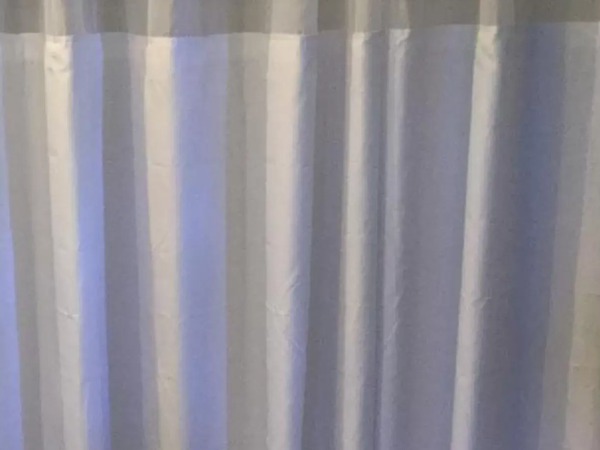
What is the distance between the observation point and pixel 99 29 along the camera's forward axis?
194cm

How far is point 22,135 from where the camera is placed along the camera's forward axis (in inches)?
77.0

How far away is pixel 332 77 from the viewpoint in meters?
1.98

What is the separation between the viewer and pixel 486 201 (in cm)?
195

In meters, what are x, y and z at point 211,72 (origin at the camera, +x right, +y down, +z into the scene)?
(-0.14, -0.25, 1.96)

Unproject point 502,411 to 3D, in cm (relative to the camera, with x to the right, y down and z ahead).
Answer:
(34, 32, 209)

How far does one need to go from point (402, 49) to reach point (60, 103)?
0.54 m

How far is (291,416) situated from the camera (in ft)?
6.56

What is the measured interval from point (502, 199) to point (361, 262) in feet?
0.80

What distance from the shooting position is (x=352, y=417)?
201 cm

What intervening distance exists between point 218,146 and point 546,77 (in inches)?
21.1

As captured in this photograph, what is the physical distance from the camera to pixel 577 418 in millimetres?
2024

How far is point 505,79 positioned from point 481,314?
14.7 inches

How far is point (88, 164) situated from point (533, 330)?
796 mm

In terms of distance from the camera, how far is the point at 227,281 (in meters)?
2.04

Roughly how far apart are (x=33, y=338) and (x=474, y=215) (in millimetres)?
761

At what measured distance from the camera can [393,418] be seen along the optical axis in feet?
6.72

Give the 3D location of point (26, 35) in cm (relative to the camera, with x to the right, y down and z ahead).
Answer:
(-44, -30, 192)
